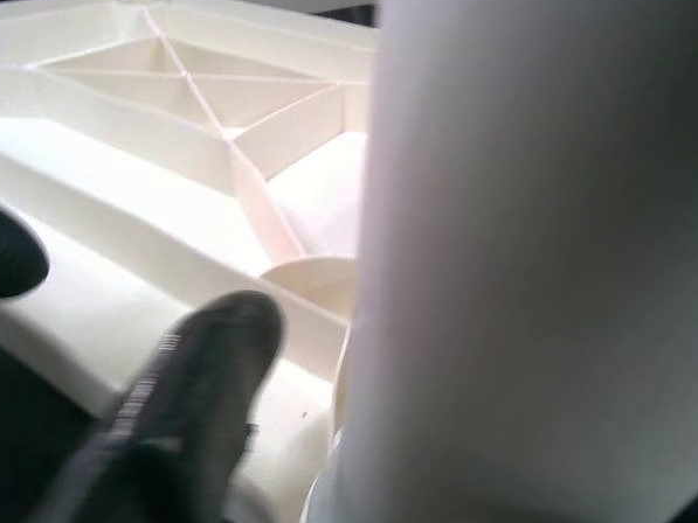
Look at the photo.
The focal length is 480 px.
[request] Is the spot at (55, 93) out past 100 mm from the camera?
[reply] yep
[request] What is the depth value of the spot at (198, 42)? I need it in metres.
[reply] Looks like 0.320 m.
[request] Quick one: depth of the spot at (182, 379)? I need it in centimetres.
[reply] I'd estimate 6.5 cm.
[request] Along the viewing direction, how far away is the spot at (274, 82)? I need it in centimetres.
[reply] About 24.0 cm from the camera.
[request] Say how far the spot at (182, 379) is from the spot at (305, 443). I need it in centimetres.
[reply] 5.0 cm or so.
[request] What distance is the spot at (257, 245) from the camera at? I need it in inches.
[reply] The spot at (257, 245) sits about 6.6 in away.
